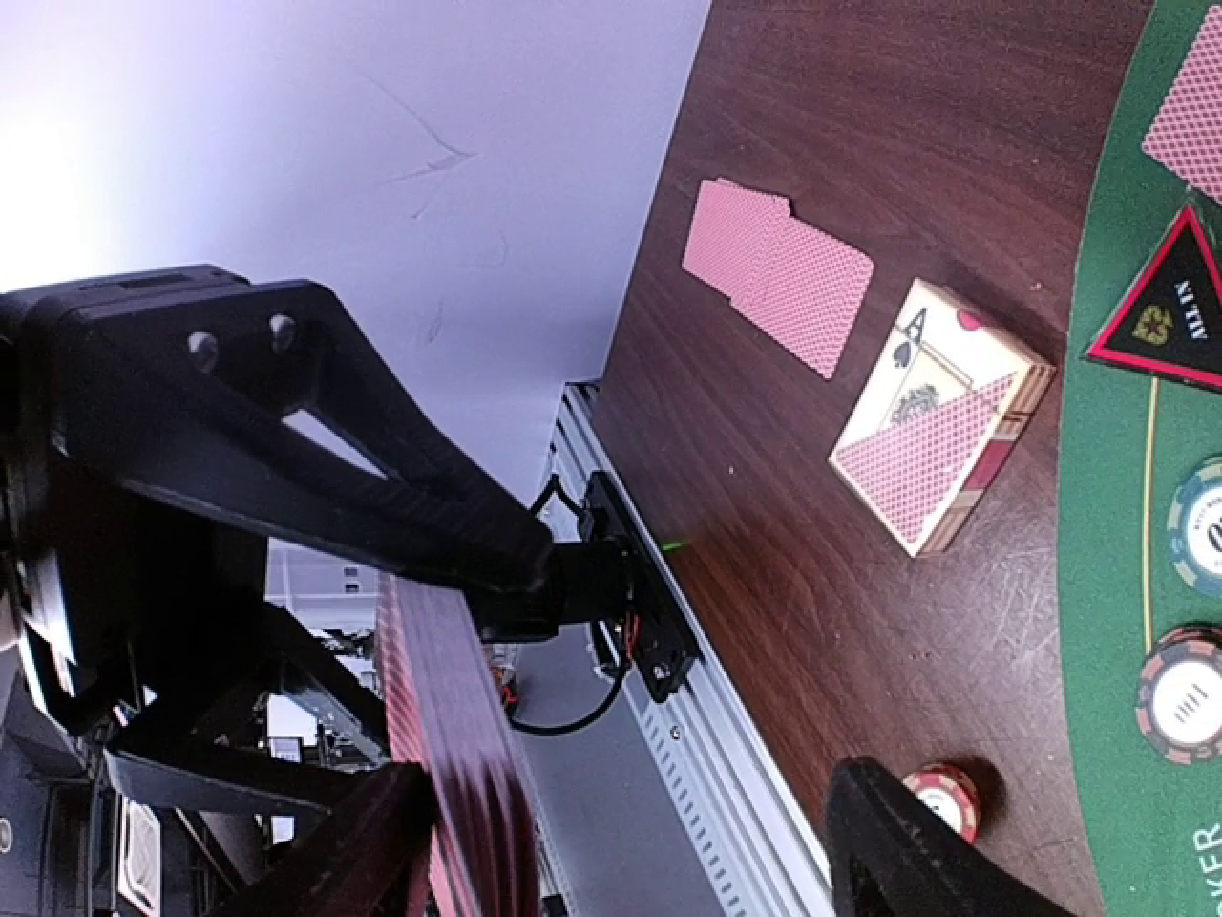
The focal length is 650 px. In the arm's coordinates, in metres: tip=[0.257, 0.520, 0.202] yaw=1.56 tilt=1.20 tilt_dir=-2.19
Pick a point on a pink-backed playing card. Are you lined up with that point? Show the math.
Pink-backed playing card: at (804, 295)
Spot straight below the gripper: (1119, 641)
Error right in the image: about -0.148 m
Error up in the image: about 0.167 m
Image right, in the arm's axes = (cos(yaw), sin(yaw)) = (cos(1.56), sin(1.56)) = (0.011, 1.000)
Image up, in the arm's axes = (-sin(yaw), cos(yaw)) = (-1.000, 0.011)
Move = error right * image right + error up * image up = -0.148 * (0.011, 1.000) + 0.167 * (-1.000, 0.011) = (-0.169, -0.146) m
Target = tip + move = (0.257, 0.520) + (-0.169, -0.146) = (0.088, 0.374) m
Length of the move = sqrt((-0.169)^2 + (-0.146)^2) = 0.223 m
Lined up (within 0.02 m)? 0.223 >= 0.02, so no
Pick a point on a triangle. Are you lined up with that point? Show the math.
Triangle: at (1165, 329)
Spot straight below the gripper: (1119, 641)
Error right in the image: about 0.032 m
Error up in the image: about 0.096 m
Image right, in the arm's axes = (cos(yaw), sin(yaw)) = (cos(1.56), sin(1.56)) = (0.011, 1.000)
Image up, in the arm's axes = (-sin(yaw), cos(yaw)) = (-1.000, 0.011)
Move = error right * image right + error up * image up = 0.032 * (0.011, 1.000) + 0.096 * (-1.000, 0.011) = (-0.096, 0.033) m
Target = tip + move = (0.257, 0.520) + (-0.096, 0.033) = (0.161, 0.553) m
Length of the move = sqrt((-0.096)^2 + 0.033^2) = 0.102 m
Lined up (within 0.02 m)? 0.102 >= 0.02, so no
